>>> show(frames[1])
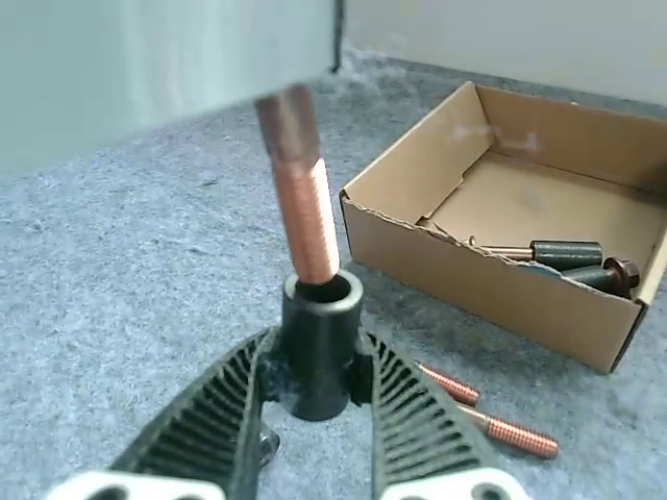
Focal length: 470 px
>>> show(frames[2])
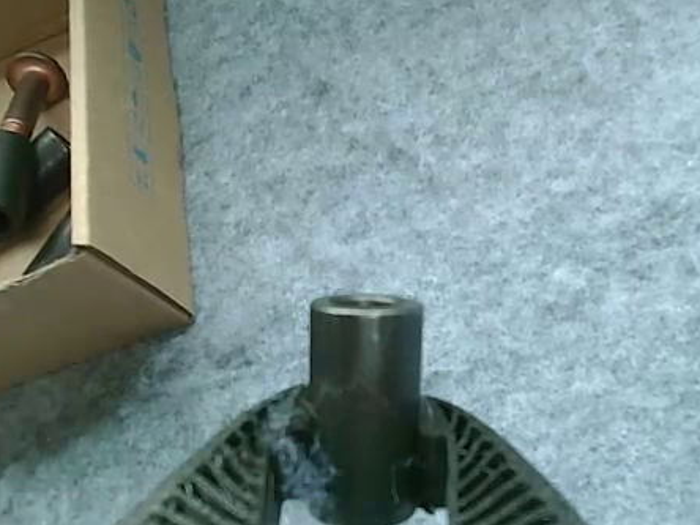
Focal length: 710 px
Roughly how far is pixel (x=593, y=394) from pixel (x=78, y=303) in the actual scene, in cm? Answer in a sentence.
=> The distance is about 13.7 cm.
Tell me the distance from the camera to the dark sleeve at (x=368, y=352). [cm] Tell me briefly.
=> Somewhere near 10.5 cm.
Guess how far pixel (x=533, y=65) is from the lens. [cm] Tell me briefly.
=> About 21.6 cm from the camera.
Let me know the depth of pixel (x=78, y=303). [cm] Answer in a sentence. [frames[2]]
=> Pixel (x=78, y=303) sits about 19.8 cm away.
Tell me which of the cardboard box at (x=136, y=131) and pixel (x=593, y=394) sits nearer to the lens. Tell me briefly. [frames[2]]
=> pixel (x=593, y=394)
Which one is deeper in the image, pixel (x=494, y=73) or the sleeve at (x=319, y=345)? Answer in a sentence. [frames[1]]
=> Pixel (x=494, y=73) is further away.
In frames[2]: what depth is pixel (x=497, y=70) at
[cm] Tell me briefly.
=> About 22.0 cm.
